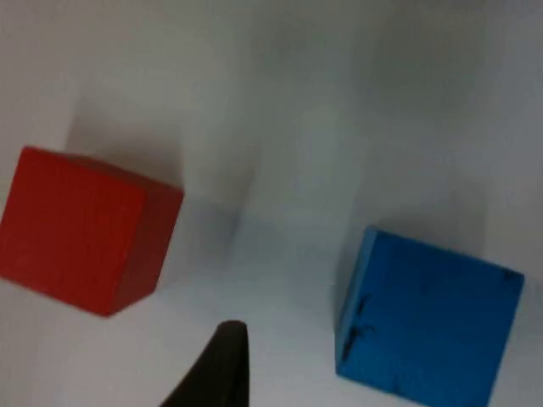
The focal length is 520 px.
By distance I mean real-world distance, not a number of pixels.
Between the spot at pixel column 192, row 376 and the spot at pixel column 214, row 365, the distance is 0.5 centimeters.
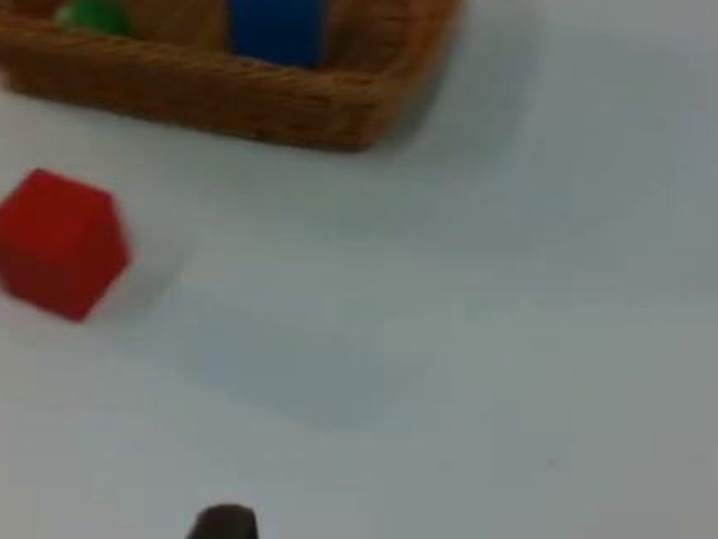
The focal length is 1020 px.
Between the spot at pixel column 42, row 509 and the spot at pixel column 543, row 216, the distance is 28.7 centimeters.
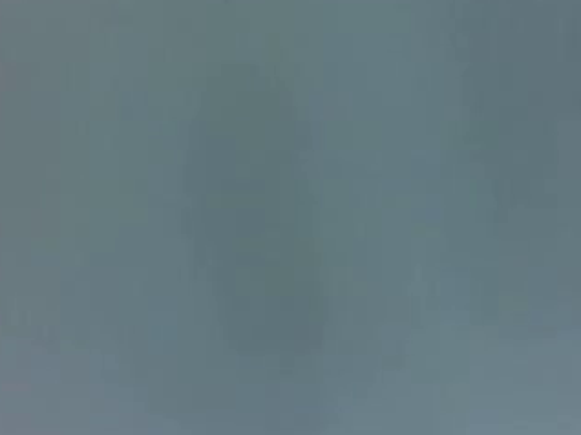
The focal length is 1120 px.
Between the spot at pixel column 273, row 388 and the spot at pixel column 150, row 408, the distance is 3.3 centimeters.
